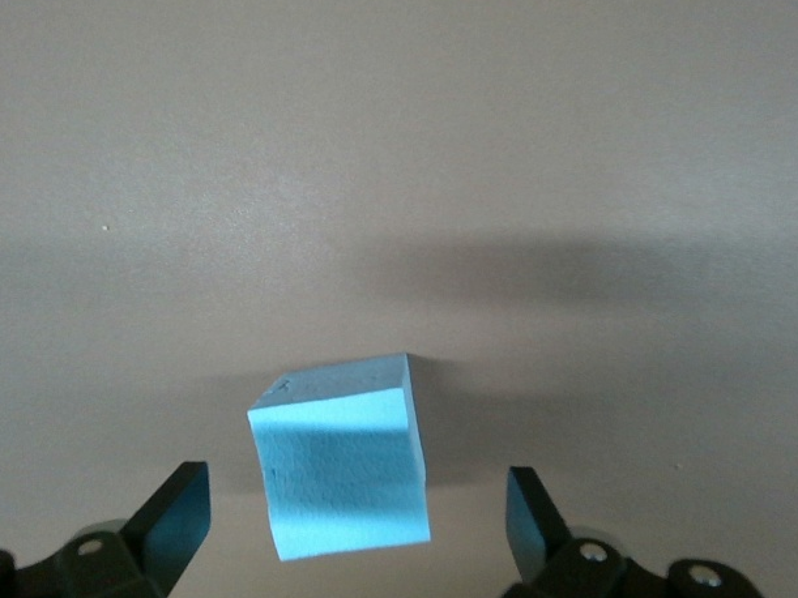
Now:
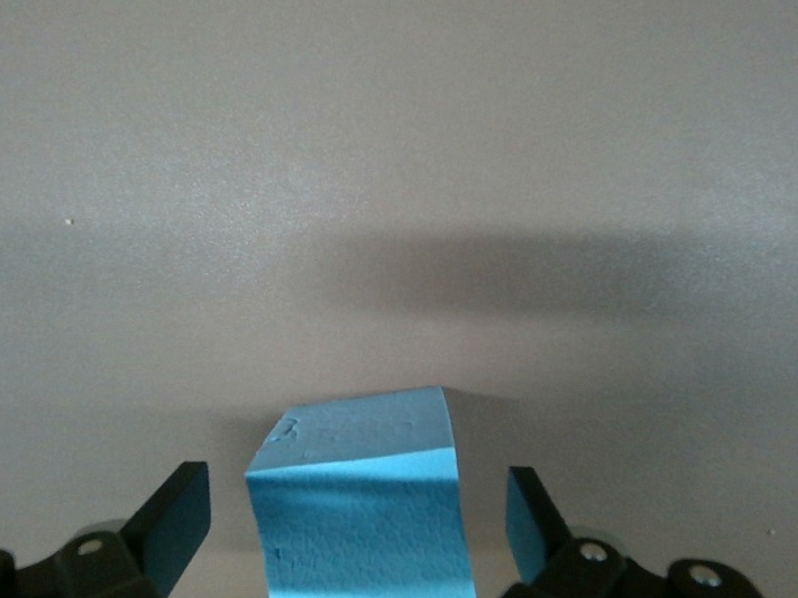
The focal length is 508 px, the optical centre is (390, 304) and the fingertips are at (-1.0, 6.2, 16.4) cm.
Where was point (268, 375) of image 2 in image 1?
[266, 347]
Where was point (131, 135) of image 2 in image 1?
[153, 157]
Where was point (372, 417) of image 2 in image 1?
[348, 375]
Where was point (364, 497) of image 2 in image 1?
[338, 427]
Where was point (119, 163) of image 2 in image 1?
[145, 181]
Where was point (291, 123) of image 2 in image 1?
[280, 144]
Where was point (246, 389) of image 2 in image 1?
[248, 359]
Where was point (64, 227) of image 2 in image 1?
[102, 232]
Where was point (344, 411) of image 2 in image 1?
[326, 373]
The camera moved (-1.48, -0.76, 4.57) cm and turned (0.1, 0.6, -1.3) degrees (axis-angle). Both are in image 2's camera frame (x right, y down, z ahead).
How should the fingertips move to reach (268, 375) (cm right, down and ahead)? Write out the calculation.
In image 1: (266, 347)
Lens distortion: small
Corrected for the turn = (266, 347) rotated by (-0.1, -0.6, 1.3) degrees = (259, 345)
Disparity in y = 345 - 375 = -30 px
Pixels from centre = 345 - 304 = 41 px
Depth = (focal length · move down - pixels from centre · move ahead) / disparity = (508 · (-0.76) - 41 · 4.57) / (-30) = (-386.08 - 187.37) / (-30) = -573.45 / (-30) = 19.1 cm
Right of the camera = (x - centre x) · depth / focal length = (268 - 390) · 19.1 / 508 = -4.6 cm
Down from the camera = (y - centre y) · depth / focal length = (375 - 304) · 19.1 / 508 = 2.7 cm
From the fingertips = (right, down, depth) - fingertips = (-4.6, 2.7, 19.1) - (-1.0, 6.2, 16.4) = (-3.6, -3.5, 2.7) cm
Between the fingers? no
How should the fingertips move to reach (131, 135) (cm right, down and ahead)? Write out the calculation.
In image 1: (153, 157)
Lens distortion: small
Corrected for the turn = (153, 157) rotated by (-0.1, -0.6, 1.3) degrees = (150, 152)
Disparity in x = 150 - 131 = 19 px
Pixels from centre = 150 - 390 = -240 px
Depth = (focal length · move right - pixels from centre · move ahead) / disparity = (508 · (-1.48) - (-240) · 4.57) / 19 = (-751.84 - (-1096.8)) / 19 = 344.96 / 19 = 18.2 cm
Right of the camera = (x - centre x) · depth / focal length = (131 - 390) · 18.2 / 508 = -9.3 cm
Down from the camera = (y - centre y) · depth / focal length = (135 - 304) · 18.2 / 508 = -6.1 cm
From the fingertips = (right, down, depth) - fingertips = (-9.3, -6.1, 18.2) - (-1.0, 6.2, 16.4) = (-8.3, -12.3, 1.8) cm
Between the fingers? no
